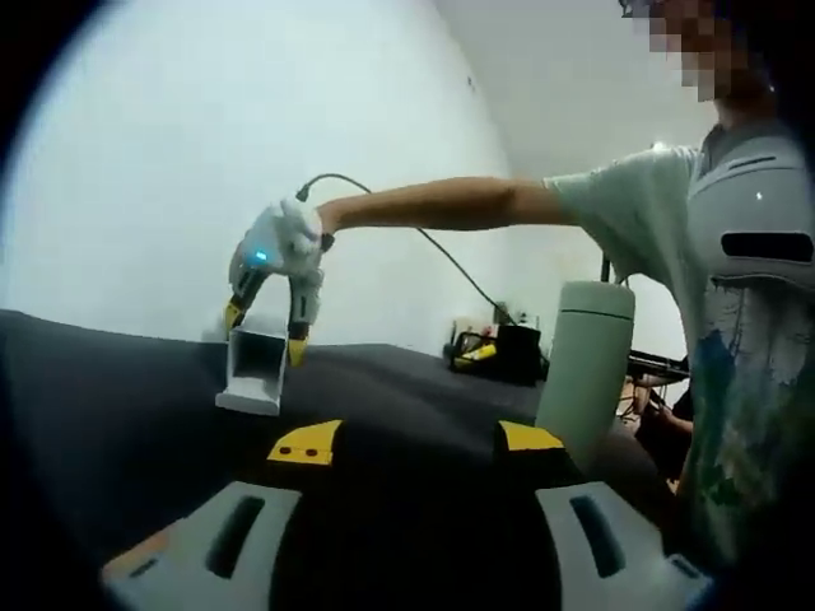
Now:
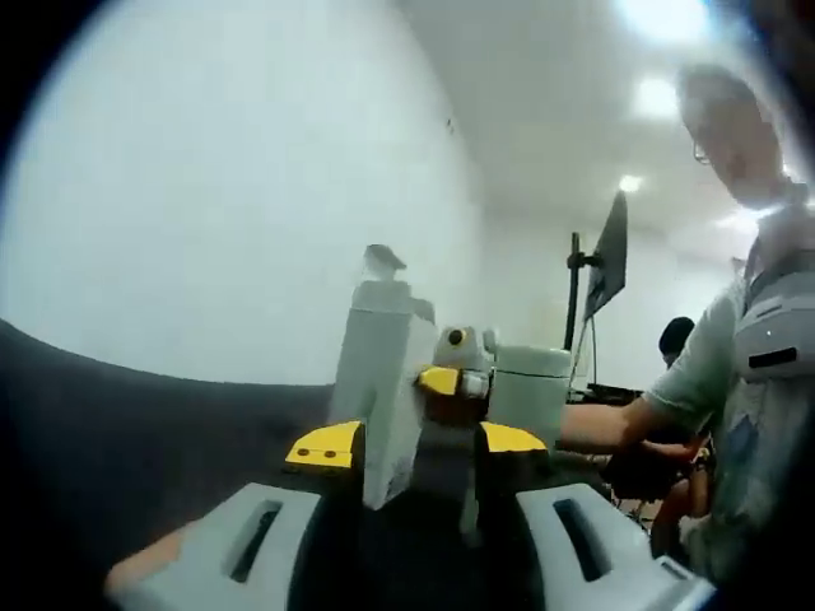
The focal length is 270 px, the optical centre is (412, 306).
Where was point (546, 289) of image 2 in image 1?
[573, 251]
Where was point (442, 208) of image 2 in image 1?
[467, 165]
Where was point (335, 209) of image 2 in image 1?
[359, 165]
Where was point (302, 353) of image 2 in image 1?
[329, 312]
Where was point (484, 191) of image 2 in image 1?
[508, 151]
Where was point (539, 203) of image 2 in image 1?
[564, 163]
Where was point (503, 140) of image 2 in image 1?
[526, 99]
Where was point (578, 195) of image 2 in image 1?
[604, 157]
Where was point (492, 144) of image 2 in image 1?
[514, 103]
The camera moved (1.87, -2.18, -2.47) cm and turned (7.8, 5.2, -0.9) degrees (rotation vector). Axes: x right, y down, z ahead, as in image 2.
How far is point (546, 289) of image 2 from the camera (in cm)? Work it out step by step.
Match in image 1: (573, 251)
Lens distortion: too large to triangulate
Depth ~ 222.6 cm
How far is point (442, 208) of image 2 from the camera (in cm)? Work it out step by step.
Match in image 1: (467, 165)
Lens distortion: too large to triangulate
Depth ~ 141.4 cm
